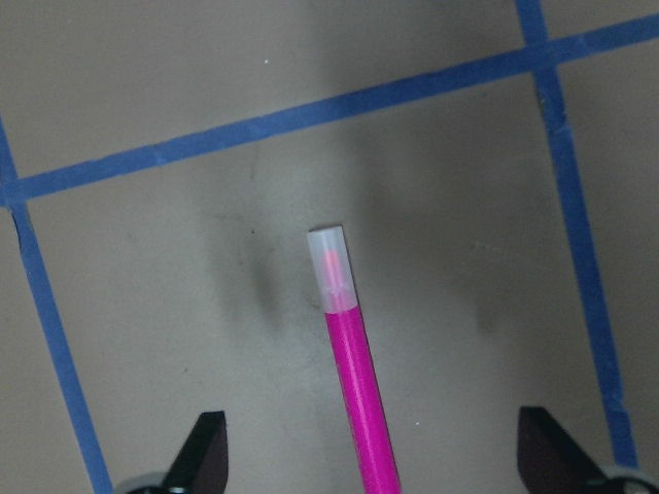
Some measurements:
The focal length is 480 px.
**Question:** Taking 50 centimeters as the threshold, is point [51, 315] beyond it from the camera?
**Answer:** No.

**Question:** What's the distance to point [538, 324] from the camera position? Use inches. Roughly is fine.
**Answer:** Roughly 8 inches.

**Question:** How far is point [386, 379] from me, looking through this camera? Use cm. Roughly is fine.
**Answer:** Roughly 22 centimeters.

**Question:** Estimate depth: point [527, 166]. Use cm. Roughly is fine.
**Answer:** Roughly 20 centimeters.

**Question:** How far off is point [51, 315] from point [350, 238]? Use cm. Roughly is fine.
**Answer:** Roughly 14 centimeters.

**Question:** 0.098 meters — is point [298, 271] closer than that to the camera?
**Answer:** No.

